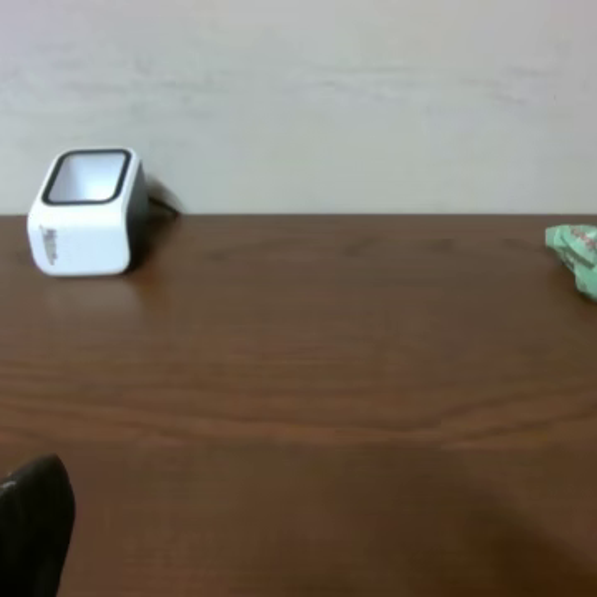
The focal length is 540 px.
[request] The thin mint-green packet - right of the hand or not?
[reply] yes
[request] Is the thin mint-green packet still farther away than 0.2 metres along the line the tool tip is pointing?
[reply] yes
